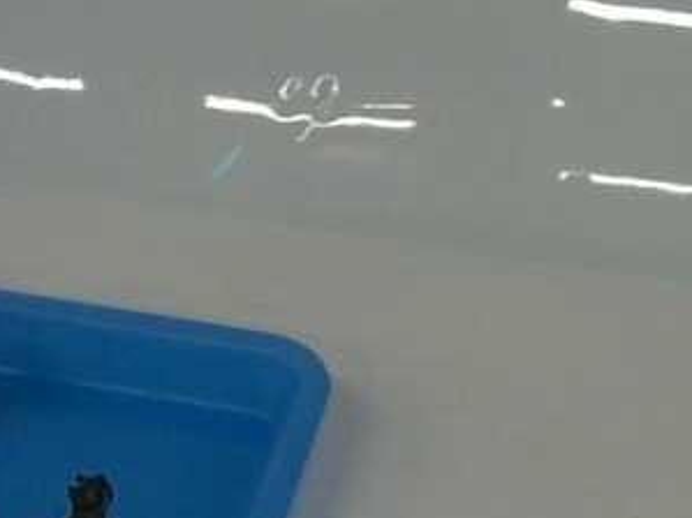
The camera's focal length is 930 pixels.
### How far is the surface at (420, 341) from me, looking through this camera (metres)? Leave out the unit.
0.477

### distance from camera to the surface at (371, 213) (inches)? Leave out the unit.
22.5

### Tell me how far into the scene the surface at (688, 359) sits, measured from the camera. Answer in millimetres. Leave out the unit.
473

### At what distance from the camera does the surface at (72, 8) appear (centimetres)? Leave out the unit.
58.9

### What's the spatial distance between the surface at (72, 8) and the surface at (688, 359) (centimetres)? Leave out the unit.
42.0

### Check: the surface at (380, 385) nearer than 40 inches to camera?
yes

